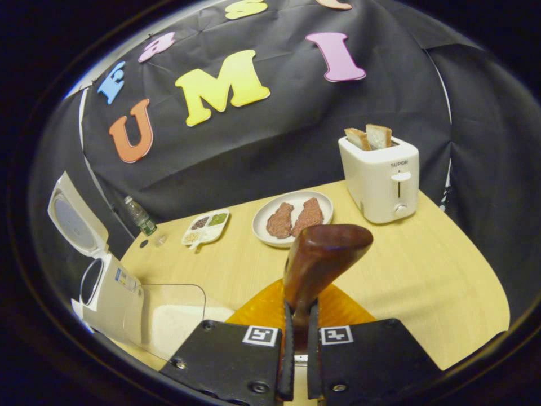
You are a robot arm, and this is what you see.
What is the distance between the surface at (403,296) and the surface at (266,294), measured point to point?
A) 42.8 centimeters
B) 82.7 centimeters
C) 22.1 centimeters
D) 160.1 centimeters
C
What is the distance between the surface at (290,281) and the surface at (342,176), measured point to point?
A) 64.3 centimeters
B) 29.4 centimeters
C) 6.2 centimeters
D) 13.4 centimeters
A
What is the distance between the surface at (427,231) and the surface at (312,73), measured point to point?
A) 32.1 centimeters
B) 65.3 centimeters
B
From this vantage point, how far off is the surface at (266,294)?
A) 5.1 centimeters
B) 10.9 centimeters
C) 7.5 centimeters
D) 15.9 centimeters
B
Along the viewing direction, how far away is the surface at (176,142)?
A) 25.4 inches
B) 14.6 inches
A
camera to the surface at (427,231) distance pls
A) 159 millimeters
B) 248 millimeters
B
